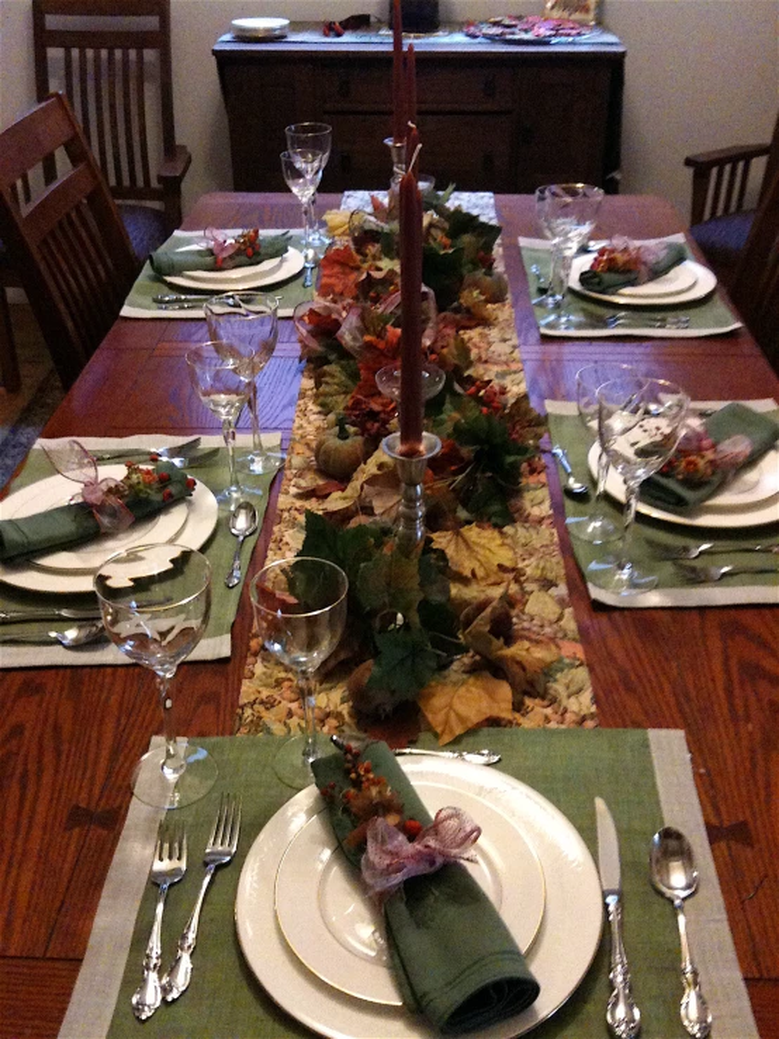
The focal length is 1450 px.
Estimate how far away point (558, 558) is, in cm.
149.4
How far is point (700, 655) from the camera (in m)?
1.364
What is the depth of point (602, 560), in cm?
148.1
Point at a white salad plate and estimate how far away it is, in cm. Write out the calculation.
Location: (357, 920)
Opposite edges: (281, 928), (537, 858)
Span in pixels = √((537 - 281)² + (928 - 858)²) = 265 px
Physical span ≈ 20.1 cm
Distance from the camera = focal length · physical span / span in pixels = 1450 · 20.1 / 265 = 110.0 cm
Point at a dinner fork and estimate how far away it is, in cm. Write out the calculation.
Location: (211, 861)
Opposite edges: (169, 1001), (235, 797)
Span in pixels = √((235 - 169)² + (1001 - 797)²) = 214 px
Physical span ≈ 17.1 cm
Distance from the camera = focal length · physical span / span in pixels = 1450 · 17.1 / 214 = 115.9 cm
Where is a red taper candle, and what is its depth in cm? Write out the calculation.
Location: (411, 308)
Opposite edges: (411, 131), (411, 454)
Span in pixels = 454 - 131 = 323 px
Physical span ≈ 27.4 cm
Distance from the camera = focal length · physical span / span in pixels = 1450 · 27.4 / 323 = 123.0 cm
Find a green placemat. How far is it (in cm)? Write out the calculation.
Location: (591, 308)
Opposite edges: (529, 283), (740, 325)
Span in pixels = √((740 - 529)² + (325 - 283)²) = 215 px
Physical span ≈ 31.2 cm
Distance from the camera = focal length · physical span / span in pixels = 1450 · 31.2 / 215 = 210.4 cm
